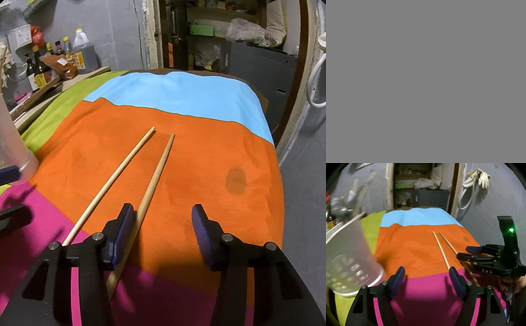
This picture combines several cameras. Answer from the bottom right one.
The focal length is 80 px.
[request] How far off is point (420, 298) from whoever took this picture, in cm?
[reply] 11.4 cm or so.
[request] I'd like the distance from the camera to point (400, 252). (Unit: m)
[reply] Estimated at 0.183 m.
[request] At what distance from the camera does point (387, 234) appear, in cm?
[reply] 21.6 cm from the camera.
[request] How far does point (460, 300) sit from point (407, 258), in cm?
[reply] 14.6 cm
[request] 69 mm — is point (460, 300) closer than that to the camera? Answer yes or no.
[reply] No
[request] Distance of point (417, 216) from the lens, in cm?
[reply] 31.3 cm from the camera.
